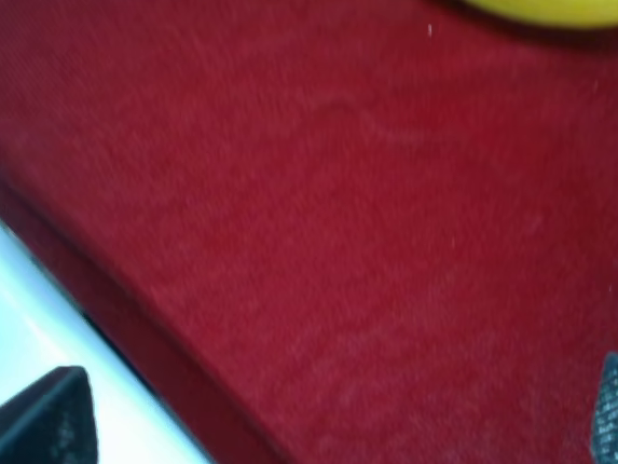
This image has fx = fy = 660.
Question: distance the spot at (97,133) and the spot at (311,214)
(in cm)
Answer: The distance is about 12.4 centimetres.

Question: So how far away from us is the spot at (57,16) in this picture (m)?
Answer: Its depth is about 0.376 metres.

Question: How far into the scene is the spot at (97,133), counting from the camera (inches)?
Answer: Estimated at 14.1 inches.

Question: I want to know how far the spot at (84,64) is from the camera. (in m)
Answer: Roughly 0.367 metres.

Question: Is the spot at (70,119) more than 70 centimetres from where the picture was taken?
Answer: nope

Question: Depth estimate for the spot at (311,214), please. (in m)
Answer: I'd estimate 0.335 metres.

